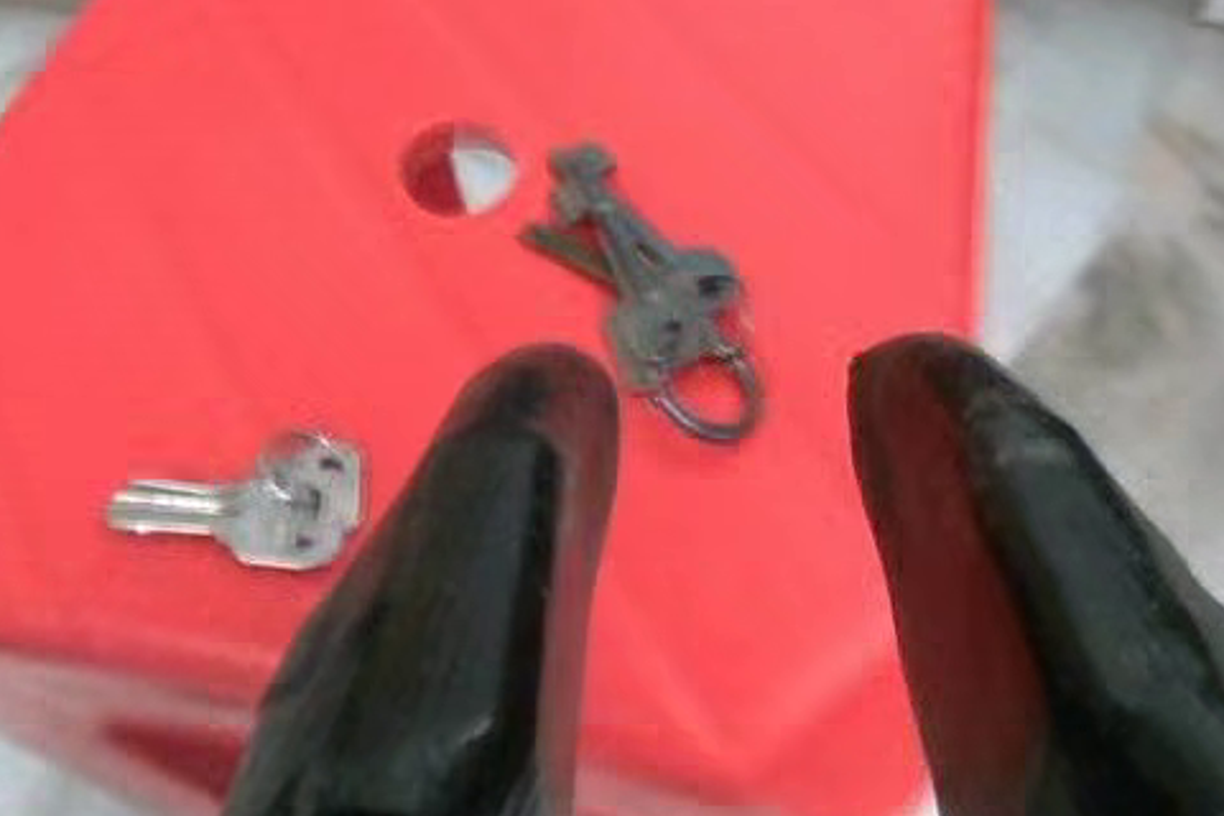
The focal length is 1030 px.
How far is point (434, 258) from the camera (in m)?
0.241
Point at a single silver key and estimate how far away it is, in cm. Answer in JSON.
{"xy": [246, 503], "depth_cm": 20.5}
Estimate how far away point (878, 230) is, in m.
0.243
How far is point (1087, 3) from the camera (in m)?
0.939
